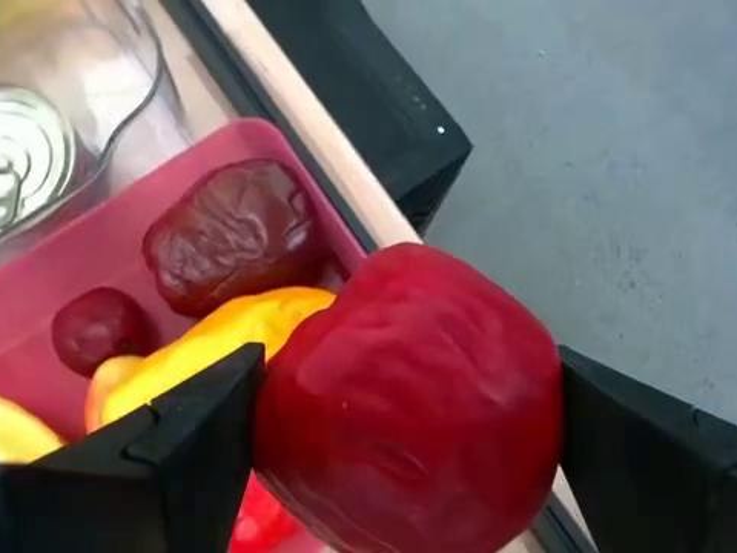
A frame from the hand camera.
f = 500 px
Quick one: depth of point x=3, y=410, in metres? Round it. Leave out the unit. 0.23
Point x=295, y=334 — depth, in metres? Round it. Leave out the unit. 0.09
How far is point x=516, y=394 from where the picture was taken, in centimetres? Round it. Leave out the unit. 8
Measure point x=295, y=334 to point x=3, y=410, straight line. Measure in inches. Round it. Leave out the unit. 9
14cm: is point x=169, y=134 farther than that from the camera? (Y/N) Y
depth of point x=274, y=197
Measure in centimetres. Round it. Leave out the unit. 23
